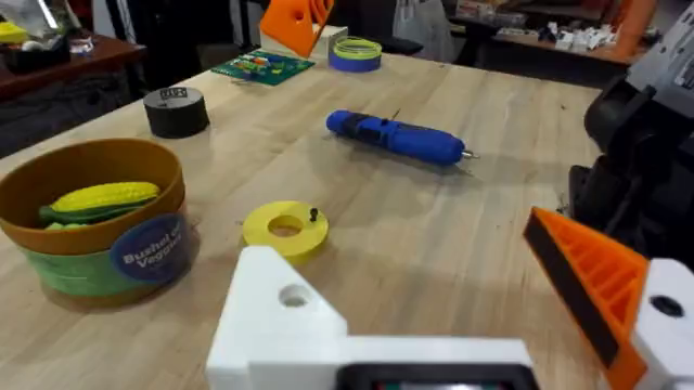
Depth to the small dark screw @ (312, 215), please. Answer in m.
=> approximately 0.419 m
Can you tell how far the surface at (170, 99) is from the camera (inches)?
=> approximately 23.4 in
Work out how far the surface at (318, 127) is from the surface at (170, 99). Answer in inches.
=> approximately 8.9 in
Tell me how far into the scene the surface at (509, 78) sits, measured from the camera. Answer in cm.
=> approximately 86.9 cm
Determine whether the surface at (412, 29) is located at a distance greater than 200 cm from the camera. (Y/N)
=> N
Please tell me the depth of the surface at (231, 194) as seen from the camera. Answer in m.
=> approximately 0.481 m
